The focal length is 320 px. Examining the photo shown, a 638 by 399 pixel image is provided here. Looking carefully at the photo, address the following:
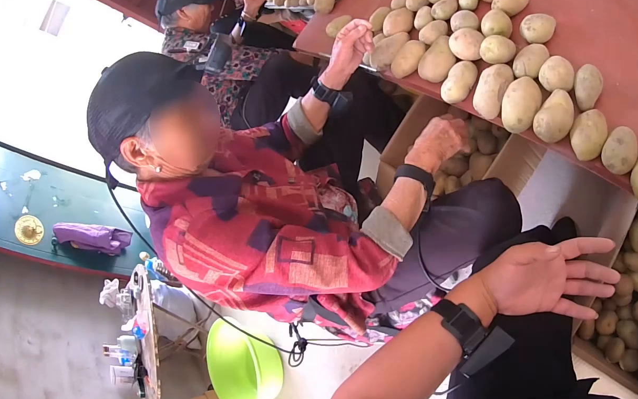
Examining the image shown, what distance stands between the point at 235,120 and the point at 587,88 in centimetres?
100.2

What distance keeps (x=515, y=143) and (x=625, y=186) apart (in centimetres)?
30.2

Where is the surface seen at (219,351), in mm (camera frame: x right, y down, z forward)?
(-512, 704, 1376)

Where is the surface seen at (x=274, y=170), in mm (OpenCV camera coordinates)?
(-90, -57, 638)

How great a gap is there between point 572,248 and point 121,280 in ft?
6.86

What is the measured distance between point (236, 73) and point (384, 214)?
2.595 feet

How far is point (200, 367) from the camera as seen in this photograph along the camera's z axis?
1.61 metres

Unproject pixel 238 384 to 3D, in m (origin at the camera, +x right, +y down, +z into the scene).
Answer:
(-0.416, 0.824, 1.276)

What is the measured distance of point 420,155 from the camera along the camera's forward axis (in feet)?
1.67

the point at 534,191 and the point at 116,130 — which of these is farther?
the point at 534,191

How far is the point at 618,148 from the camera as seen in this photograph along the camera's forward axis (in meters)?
0.28

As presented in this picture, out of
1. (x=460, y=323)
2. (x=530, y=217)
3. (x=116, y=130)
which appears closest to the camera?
(x=460, y=323)

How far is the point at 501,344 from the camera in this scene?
286 millimetres

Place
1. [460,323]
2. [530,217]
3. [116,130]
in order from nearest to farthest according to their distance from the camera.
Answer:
1. [460,323]
2. [116,130]
3. [530,217]

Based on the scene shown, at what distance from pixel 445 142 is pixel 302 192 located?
27.5cm

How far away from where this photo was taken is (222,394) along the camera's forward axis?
1.23 metres

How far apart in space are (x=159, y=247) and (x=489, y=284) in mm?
480

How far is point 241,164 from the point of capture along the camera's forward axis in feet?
1.95

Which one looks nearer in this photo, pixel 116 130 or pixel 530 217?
pixel 116 130

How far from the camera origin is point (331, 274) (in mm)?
453

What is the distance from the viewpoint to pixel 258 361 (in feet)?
3.65

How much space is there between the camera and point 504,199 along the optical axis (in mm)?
451
